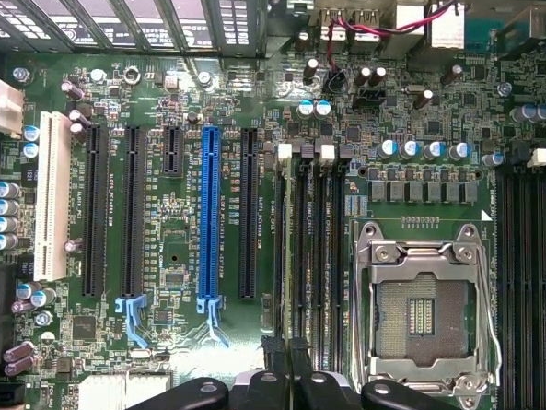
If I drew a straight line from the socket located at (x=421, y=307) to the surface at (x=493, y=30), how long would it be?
160 mm.

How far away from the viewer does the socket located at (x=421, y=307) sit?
199 mm.

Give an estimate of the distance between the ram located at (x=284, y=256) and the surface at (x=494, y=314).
123 mm.

